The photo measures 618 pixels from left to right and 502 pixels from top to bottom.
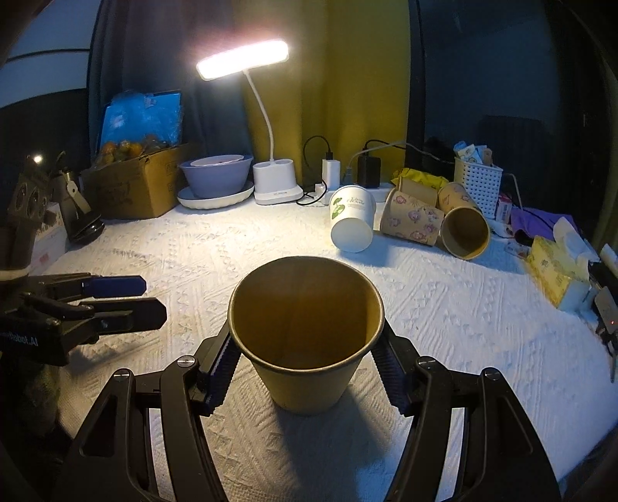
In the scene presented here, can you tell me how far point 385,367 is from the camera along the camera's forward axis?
85 mm

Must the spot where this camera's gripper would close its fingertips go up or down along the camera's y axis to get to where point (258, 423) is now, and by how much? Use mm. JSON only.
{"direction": "down", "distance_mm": 71}

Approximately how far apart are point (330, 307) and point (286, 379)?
0.206ft

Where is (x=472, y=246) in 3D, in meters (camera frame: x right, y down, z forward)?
(0.241, -0.010, 0.284)

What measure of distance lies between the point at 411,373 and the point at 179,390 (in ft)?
0.252

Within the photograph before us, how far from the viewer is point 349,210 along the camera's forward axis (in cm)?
28.7

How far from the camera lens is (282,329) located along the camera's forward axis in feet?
0.467

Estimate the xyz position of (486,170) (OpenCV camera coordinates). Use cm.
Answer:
(37.0, -17.0, 36.4)

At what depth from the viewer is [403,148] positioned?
461mm

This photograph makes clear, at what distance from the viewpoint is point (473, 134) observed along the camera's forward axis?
19.61 inches

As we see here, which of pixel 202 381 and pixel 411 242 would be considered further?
pixel 411 242

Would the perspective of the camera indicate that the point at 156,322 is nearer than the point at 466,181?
Yes

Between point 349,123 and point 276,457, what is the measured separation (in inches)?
21.34

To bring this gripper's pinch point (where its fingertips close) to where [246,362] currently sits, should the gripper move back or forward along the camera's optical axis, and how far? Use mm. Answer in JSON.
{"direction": "forward", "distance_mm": 35}

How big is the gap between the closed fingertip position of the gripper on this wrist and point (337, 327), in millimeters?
20

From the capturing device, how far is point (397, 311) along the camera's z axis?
20.8 cm

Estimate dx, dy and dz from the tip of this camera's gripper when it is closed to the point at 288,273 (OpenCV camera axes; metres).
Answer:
(-0.011, -0.025, 0.006)

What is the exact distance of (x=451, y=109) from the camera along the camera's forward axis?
18.30 inches

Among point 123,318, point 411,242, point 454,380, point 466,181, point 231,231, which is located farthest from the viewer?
point 466,181

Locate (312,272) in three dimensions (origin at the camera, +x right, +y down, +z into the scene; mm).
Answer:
(4, 11, 134)

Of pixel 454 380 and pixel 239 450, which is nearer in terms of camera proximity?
pixel 454 380

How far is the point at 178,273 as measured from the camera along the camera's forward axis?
0.859ft

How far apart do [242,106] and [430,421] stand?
22.46 inches

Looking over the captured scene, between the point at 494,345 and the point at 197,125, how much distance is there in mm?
712

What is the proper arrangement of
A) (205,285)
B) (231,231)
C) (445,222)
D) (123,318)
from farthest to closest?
(231,231), (445,222), (205,285), (123,318)

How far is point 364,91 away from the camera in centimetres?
40.1

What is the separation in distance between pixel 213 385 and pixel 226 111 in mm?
563
